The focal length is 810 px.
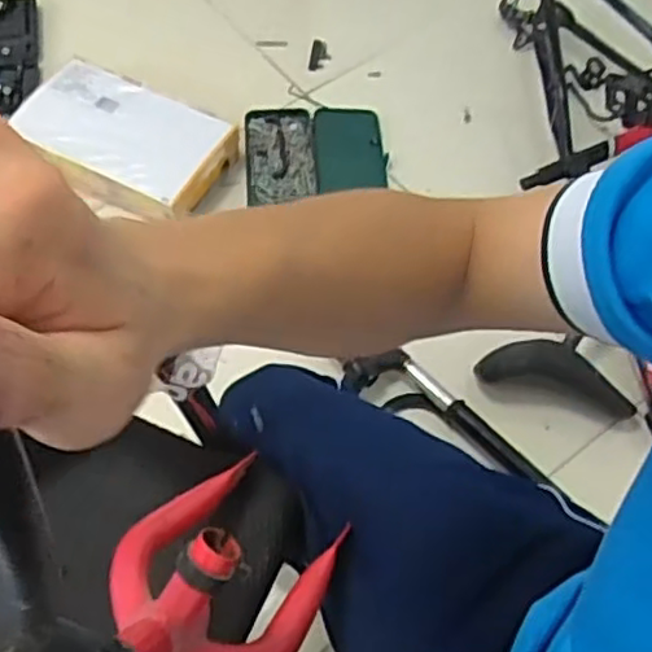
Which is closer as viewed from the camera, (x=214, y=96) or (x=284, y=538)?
(x=284, y=538)

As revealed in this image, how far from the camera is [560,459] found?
3.901ft

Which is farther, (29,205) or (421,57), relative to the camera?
(421,57)

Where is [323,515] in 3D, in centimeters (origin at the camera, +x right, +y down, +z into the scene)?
(-0.2, 15.4, 66.3)

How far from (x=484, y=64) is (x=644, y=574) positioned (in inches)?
53.08

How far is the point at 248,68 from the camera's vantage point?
5.181 feet

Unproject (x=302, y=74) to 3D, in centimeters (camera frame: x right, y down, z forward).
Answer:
(-4.5, -48.2, 155.3)

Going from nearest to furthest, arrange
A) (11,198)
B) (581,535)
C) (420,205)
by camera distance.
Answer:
(11,198) < (420,205) < (581,535)

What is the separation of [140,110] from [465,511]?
0.979 metres

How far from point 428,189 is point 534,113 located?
9.32 inches

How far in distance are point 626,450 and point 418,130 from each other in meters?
0.679

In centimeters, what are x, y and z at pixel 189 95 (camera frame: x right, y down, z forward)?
(-27.4, -46.5, 162.2)

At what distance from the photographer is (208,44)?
1.601 m

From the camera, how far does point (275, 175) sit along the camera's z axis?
4.612ft

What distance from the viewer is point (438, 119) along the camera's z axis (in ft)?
4.967

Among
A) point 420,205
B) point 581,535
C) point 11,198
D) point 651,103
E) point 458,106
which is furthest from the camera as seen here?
point 458,106

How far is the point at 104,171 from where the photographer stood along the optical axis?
52.00 inches

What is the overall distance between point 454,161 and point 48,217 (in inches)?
54.22

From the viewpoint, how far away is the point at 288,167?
4.620 ft

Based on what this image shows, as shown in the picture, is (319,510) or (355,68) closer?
(319,510)

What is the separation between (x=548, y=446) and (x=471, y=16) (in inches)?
35.77

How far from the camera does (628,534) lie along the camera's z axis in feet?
1.254

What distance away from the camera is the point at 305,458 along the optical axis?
2.267ft
